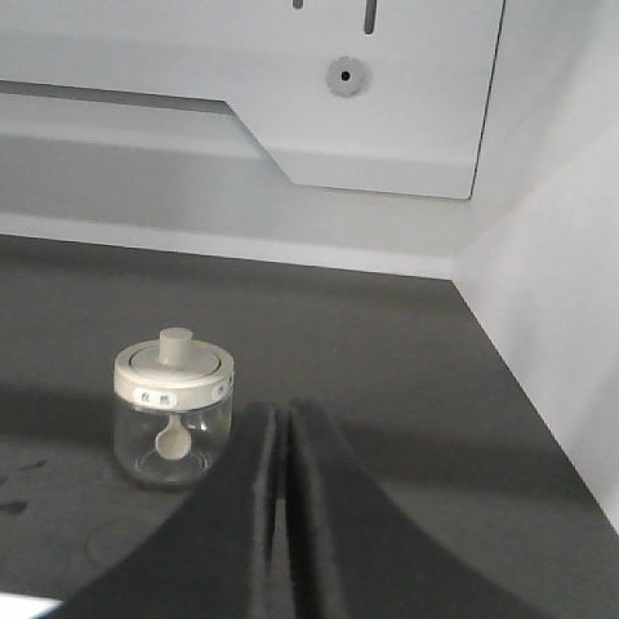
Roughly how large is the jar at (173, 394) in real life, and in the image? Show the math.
Real size ≈ 10.5 cm
Edges: (173, 328), (173, 485)
Size in pixels = 485 - 328 = 157 px
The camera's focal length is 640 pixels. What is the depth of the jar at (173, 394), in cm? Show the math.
Depth = focal length × real size / size in pixels = 640 × 10.5 / 157 = 42.8 cm
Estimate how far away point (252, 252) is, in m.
0.999
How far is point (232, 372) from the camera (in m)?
0.433
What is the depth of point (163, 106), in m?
0.937
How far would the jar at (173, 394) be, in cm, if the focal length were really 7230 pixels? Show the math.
Depth = focal length × real size / size in pixels = 7230 × 10.5 / 157 = 483.5 cm
